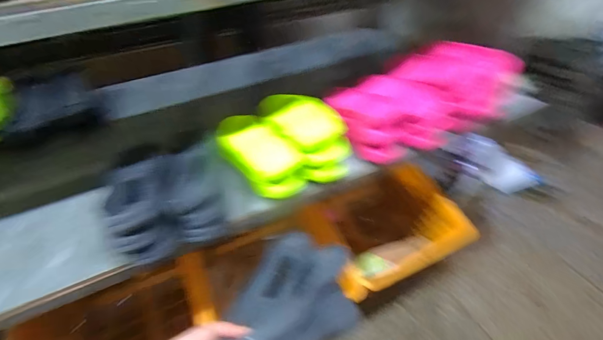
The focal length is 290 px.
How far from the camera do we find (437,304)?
4.530ft

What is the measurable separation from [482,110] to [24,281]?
100.4 centimetres

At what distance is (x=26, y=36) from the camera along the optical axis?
367 mm

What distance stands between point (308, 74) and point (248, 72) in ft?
0.938

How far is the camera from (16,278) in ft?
1.732

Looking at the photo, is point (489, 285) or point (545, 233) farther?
point (545, 233)

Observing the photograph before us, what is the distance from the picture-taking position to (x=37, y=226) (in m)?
0.588

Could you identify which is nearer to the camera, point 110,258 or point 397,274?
point 110,258

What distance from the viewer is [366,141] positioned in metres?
0.626

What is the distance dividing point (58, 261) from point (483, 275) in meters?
1.753

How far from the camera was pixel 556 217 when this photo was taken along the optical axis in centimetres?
177.7

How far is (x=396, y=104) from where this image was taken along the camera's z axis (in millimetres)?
653

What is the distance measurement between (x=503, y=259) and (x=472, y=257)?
0.567ft

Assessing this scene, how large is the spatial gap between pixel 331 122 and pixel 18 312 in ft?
2.136

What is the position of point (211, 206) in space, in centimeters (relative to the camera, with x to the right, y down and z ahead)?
(-15.6, 6.4, 50.0)

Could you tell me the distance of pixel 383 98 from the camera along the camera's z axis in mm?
682

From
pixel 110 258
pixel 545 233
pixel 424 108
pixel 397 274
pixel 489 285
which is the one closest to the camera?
pixel 110 258

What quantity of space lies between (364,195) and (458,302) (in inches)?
26.47

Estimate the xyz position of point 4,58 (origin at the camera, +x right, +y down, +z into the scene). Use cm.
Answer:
(-112.8, -42.4, 110.1)

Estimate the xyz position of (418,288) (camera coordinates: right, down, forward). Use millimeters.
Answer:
(573, 581, 1421)

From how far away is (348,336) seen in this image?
124.4cm

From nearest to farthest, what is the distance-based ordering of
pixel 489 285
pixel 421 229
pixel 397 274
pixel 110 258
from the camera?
pixel 110 258 → pixel 397 274 → pixel 421 229 → pixel 489 285

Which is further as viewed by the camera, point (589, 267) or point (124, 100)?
point (589, 267)
